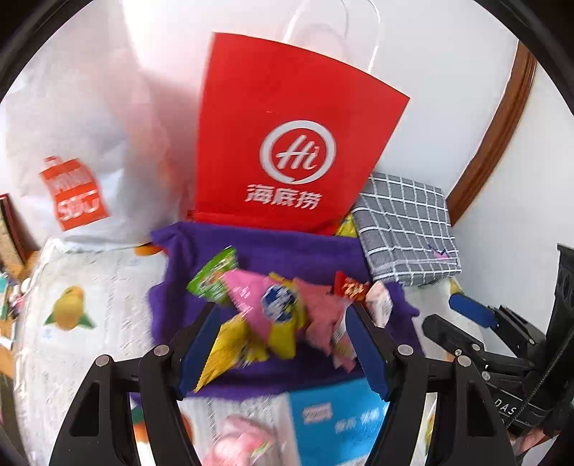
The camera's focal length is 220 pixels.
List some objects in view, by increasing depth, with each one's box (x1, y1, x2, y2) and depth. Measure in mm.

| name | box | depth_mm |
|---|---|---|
| blue box | [290, 379, 388, 466] | 145 |
| yellow snack bag | [194, 314, 268, 392] | 186 |
| pink plastic package | [293, 278, 356, 372] | 190 |
| pink plastic package | [222, 269, 300, 359] | 203 |
| pink snack bag | [222, 269, 279, 342] | 205 |
| red paper bag | [194, 33, 409, 234] | 212 |
| green snack bag | [186, 246, 238, 304] | 238 |
| red snack packet | [333, 271, 371, 302] | 300 |
| purple fabric basket | [149, 222, 422, 400] | 337 |
| yellow snack bag | [335, 213, 357, 238] | 361 |
| gray checkered box | [351, 172, 461, 286] | 384 |

